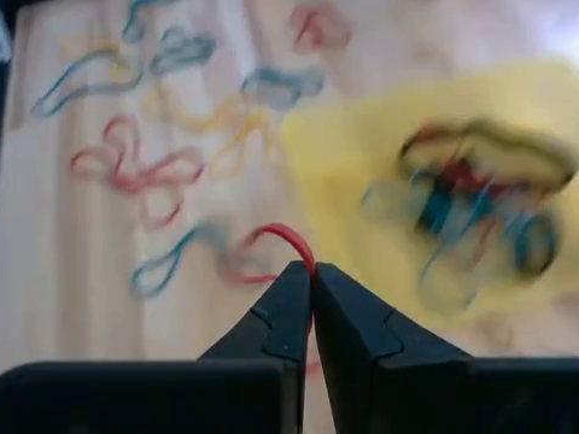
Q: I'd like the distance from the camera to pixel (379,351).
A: 6.2 cm.
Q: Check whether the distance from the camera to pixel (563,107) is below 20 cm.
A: No.
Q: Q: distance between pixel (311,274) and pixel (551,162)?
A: 34.9 cm.
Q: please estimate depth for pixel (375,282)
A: 31.6 cm.
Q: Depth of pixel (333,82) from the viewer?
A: 42.2 cm.
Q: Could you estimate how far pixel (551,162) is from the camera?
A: 35.3 cm.
